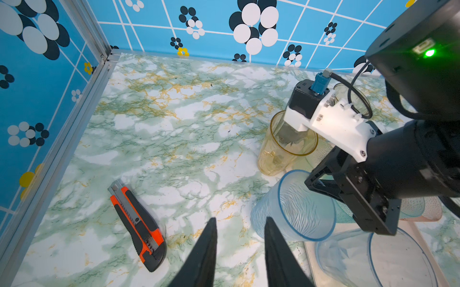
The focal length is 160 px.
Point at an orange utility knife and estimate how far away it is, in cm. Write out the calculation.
Pixel: (138, 223)
Opposite edges: (117, 180), (160, 264)
Apparent span = √((160 − 117)² + (264 − 180)²) = 94 px
Physical span ≈ 16.5 cm
Distance from the camera = focal length × physical span ÷ apparent span = 160 × 16.5 ÷ 94 = 28.1 cm
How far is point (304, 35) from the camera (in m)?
0.533
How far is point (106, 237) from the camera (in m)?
0.272
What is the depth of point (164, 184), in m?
0.327
